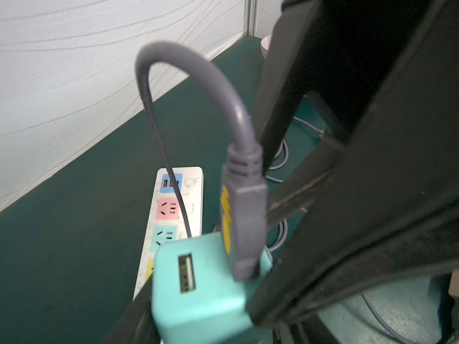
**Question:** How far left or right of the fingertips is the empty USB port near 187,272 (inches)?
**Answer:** 0.3 to the left

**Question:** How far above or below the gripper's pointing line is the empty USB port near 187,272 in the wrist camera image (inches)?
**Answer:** 1.1 up

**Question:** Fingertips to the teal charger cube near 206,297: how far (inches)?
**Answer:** 1.5

